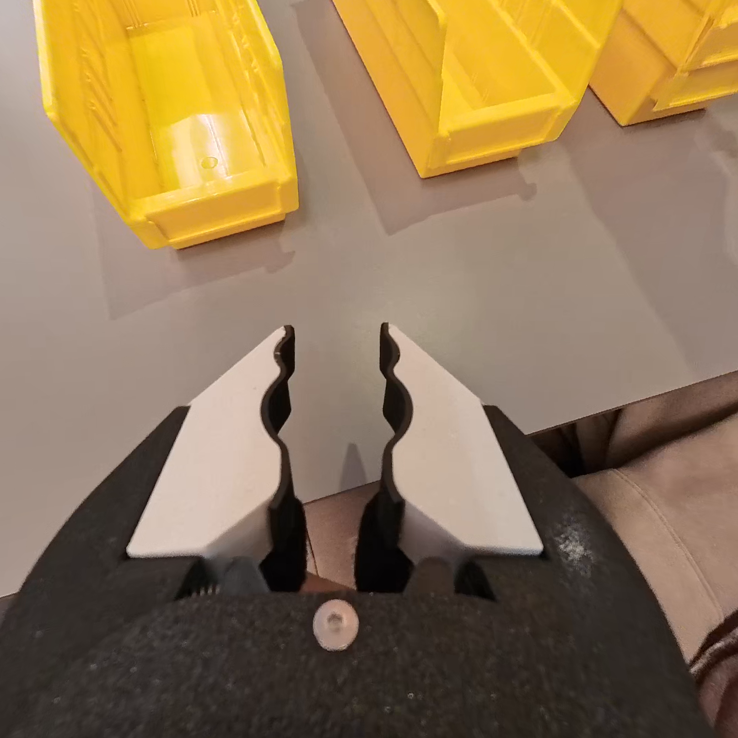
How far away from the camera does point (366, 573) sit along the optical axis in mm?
195

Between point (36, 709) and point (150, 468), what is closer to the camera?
point (36, 709)

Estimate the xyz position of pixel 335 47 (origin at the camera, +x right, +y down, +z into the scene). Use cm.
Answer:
(-3.3, -29.1, 33.1)

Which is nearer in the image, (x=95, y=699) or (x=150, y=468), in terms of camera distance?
(x=95, y=699)

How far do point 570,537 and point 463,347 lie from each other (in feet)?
0.57

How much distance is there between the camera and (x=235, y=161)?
277mm

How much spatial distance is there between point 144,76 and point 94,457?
1.068 feet

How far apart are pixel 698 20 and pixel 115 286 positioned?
0.40 metres

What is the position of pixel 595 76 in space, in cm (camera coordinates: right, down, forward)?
(18.1, -23.9, 31.5)

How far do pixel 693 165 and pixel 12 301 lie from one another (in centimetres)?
49.7

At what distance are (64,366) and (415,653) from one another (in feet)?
0.84

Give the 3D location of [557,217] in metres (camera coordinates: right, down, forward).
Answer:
(0.132, -0.109, 0.275)

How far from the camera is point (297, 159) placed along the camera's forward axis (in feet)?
0.92

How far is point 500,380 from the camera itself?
8.99 inches

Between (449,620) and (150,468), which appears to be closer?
(449,620)

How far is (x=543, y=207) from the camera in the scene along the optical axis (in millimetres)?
277

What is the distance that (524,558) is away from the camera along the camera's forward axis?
0.211ft

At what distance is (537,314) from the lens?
246 millimetres

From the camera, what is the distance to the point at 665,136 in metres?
0.31

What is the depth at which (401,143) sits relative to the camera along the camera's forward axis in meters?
0.29

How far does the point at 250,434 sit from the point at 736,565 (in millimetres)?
311
